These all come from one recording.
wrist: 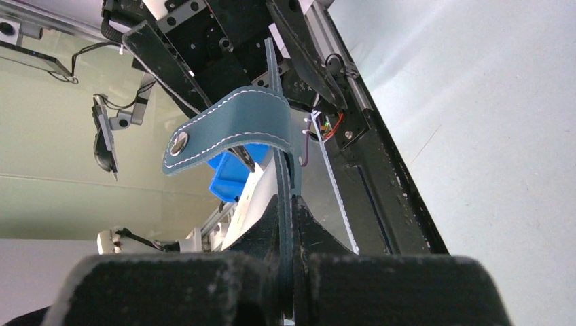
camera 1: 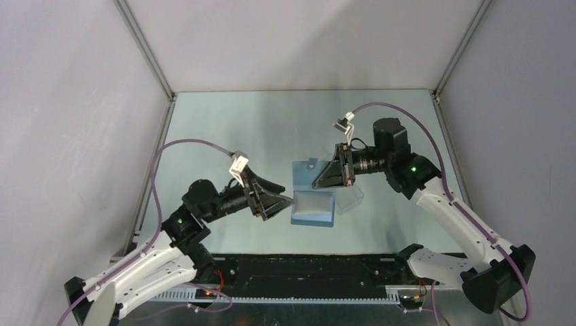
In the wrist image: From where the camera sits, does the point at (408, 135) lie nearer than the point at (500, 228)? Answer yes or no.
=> No
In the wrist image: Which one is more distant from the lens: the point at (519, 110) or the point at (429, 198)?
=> The point at (429, 198) is further.
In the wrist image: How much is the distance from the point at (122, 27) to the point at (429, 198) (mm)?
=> ~412 mm
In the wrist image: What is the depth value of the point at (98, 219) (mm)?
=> Somewhere near 1768 mm.
